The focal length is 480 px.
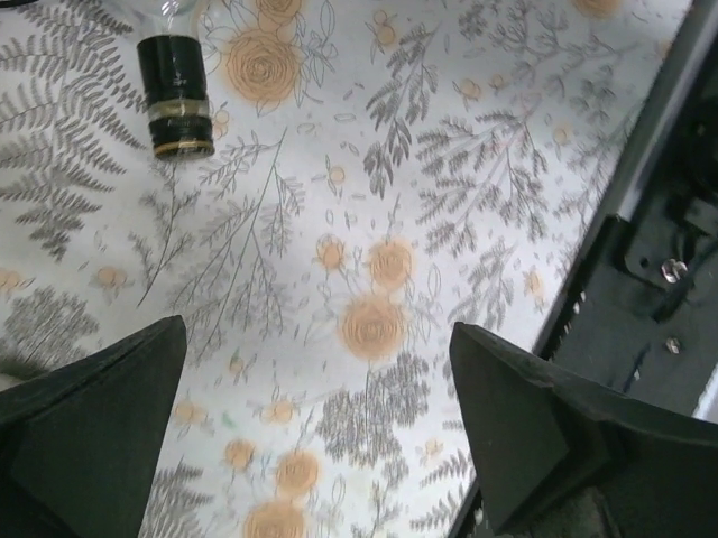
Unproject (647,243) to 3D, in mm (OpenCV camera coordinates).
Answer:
(190, -17, 330)

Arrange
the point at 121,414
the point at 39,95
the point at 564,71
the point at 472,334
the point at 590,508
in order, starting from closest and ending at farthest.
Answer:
1. the point at 590,508
2. the point at 121,414
3. the point at 472,334
4. the point at 39,95
5. the point at 564,71

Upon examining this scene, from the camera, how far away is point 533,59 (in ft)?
1.031

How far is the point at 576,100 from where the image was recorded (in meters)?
0.323

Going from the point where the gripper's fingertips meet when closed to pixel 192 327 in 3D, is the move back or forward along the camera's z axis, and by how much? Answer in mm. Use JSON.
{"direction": "forward", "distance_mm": 138}

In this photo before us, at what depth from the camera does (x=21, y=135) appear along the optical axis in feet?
0.846

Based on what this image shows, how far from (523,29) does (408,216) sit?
0.138 m

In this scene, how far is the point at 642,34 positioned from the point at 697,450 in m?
0.354

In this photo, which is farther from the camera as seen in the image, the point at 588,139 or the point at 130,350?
the point at 588,139

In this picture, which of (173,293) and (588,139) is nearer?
(173,293)

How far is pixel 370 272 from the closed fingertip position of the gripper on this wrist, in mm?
159

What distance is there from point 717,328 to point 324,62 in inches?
12.76

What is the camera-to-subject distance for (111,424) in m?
0.093

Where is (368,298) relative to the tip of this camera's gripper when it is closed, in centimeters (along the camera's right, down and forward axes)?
(1.8, -0.1, 15.8)

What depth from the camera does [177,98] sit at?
0.689 ft

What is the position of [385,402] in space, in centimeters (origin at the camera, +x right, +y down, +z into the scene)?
(1.6, 8.7, 31.5)

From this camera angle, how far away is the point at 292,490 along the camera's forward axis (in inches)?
12.10

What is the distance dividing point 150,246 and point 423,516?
0.824ft

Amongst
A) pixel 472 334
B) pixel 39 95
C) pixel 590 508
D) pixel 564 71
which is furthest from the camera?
pixel 564 71

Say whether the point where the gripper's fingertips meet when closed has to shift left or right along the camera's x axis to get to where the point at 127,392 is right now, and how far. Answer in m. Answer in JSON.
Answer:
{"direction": "left", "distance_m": 0.038}

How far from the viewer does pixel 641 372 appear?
0.344 metres

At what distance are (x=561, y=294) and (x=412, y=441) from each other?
0.140 m

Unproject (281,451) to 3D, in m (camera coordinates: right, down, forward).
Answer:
(-0.050, 0.116, 0.303)

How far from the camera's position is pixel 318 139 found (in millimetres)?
291

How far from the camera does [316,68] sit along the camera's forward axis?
28.8 centimetres

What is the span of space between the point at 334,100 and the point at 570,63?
156 millimetres

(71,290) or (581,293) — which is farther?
(581,293)
